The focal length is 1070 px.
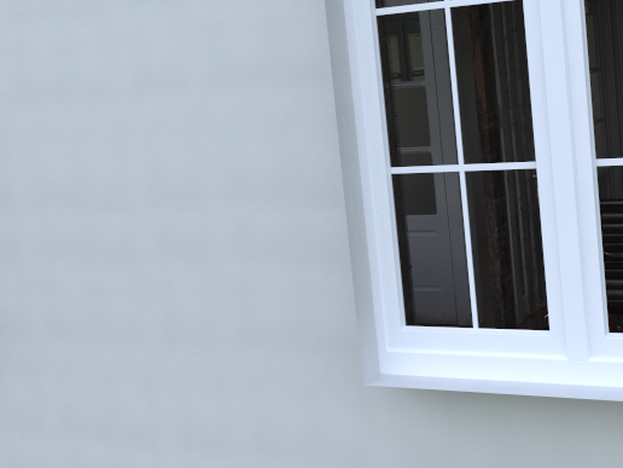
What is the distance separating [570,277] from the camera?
11.1 ft

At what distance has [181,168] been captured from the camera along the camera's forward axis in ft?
14.1

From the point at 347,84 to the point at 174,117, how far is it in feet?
2.98

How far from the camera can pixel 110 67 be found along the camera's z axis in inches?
173

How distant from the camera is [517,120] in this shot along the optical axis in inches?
271

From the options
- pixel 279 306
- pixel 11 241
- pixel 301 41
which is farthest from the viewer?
pixel 11 241

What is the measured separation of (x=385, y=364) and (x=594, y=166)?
1053 millimetres

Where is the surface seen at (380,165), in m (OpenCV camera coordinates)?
(0.24, -0.24, 3.69)

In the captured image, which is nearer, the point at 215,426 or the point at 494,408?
the point at 494,408

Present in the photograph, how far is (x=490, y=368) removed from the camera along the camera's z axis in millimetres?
3606

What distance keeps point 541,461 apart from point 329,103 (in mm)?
1475

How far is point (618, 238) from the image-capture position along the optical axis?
5050 mm

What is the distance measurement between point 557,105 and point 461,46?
646 centimetres

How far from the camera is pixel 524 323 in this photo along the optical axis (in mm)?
6870

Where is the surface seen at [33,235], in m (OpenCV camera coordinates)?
(-1.20, 0.00, 4.79)

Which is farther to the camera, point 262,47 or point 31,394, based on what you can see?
point 31,394

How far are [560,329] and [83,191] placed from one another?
7.05 feet

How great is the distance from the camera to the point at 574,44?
3.25m

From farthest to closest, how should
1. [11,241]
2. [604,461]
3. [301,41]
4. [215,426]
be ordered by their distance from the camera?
[11,241], [215,426], [301,41], [604,461]

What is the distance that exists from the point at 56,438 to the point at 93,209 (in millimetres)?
1089

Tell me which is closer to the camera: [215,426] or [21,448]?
[215,426]

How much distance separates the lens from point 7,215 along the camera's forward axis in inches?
191

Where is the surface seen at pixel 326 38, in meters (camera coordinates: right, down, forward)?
(0.05, -0.71, 3.85)
